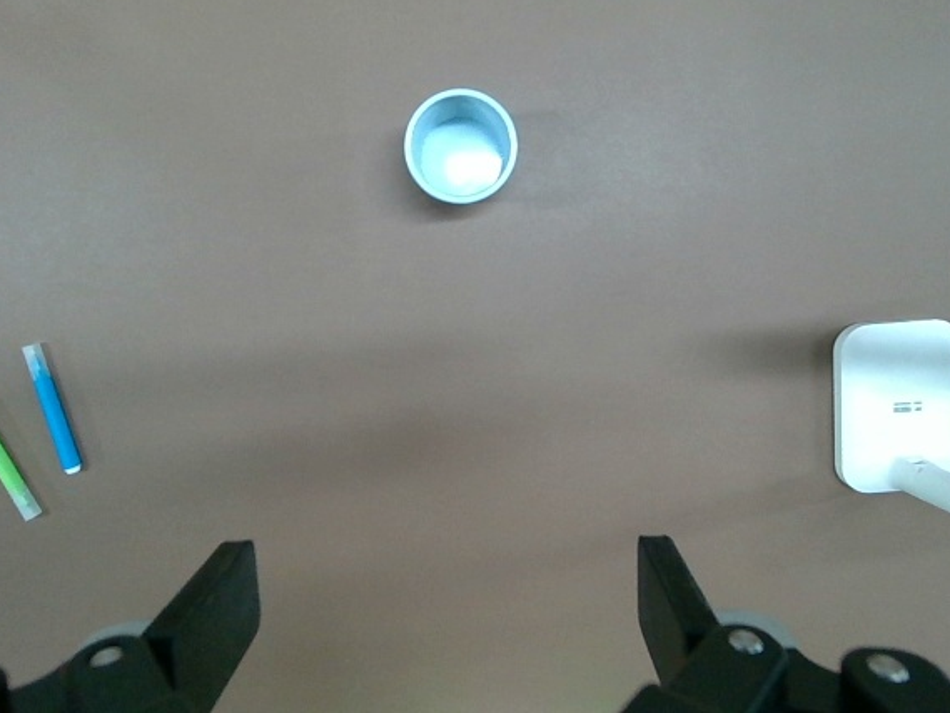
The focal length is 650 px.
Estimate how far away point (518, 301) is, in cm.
62.3
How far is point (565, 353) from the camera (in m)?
0.630
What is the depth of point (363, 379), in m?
0.631
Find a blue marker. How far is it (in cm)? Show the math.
Position in the image: (32, 353)
Edges: (31, 344), (74, 472)
Apparent size = sqrt((74 - 31)^2 + (472 - 344)^2) = 135 px
Physical size: about 13.1 cm
Depth = focal length * physical size / apparent size = 650 * 13.1 / 135 = 63.1 cm
